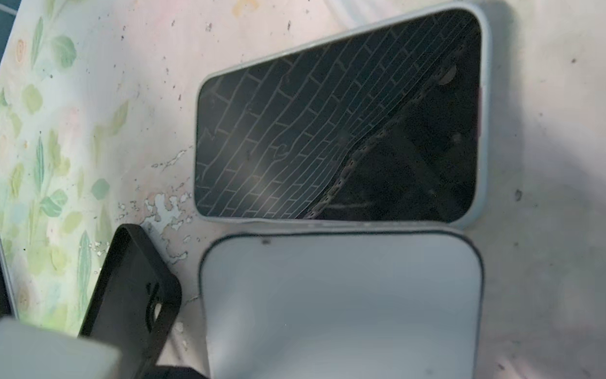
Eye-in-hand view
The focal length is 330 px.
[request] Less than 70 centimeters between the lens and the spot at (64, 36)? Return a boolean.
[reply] True
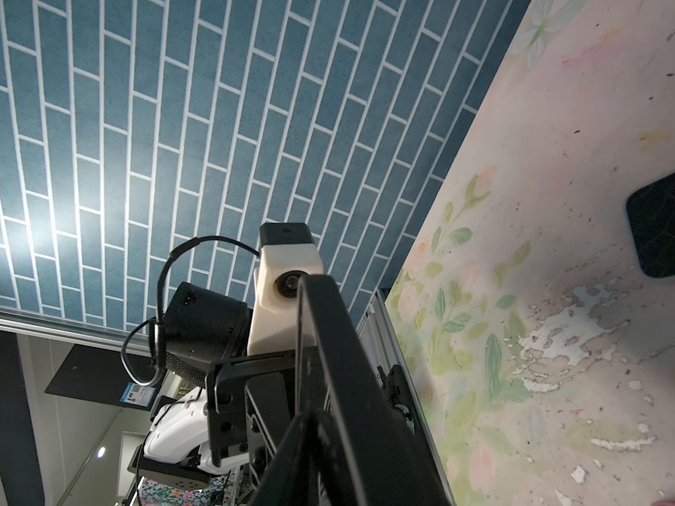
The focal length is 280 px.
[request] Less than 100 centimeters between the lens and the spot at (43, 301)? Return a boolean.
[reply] True
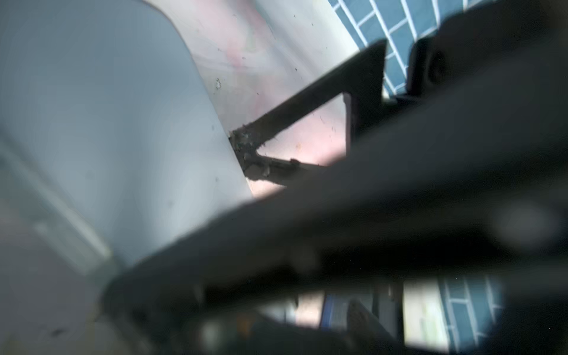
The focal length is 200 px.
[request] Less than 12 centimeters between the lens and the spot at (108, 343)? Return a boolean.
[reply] True
